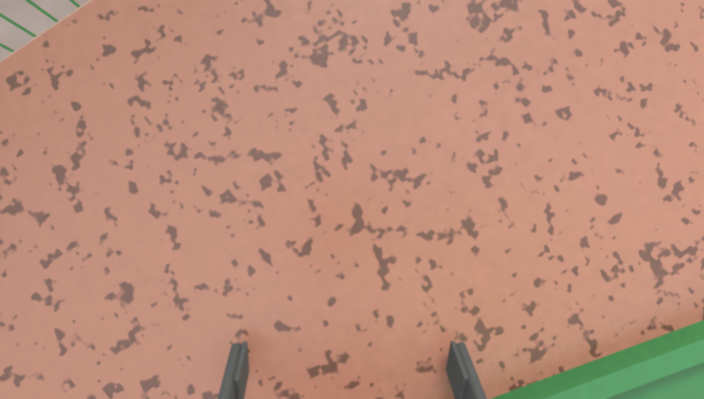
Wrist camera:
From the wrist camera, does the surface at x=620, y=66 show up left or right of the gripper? Right.
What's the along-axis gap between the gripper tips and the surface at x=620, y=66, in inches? Roughly 1.8 inches.
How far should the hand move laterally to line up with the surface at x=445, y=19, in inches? Right by 1.4 inches.
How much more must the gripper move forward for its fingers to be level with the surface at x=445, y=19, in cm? Roughly 5.4 centimetres.
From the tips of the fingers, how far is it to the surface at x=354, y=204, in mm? Roughly 48 millimetres.
